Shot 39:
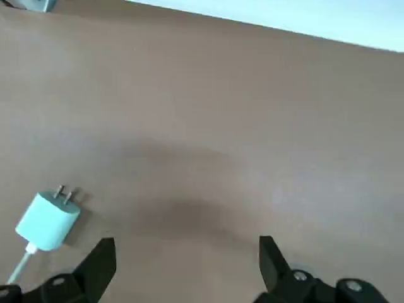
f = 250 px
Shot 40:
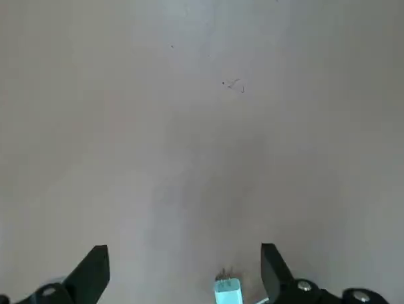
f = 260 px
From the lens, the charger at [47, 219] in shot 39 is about 238 millimetres away.
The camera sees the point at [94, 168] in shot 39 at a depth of 263 millimetres.
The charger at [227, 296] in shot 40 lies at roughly 400 millimetres from the camera.
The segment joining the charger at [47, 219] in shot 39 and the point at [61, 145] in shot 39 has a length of 79 millimetres.
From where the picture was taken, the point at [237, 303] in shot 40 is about 402 millimetres away.
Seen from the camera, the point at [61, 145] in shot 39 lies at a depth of 268 millimetres.
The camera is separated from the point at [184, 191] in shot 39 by 253 millimetres.
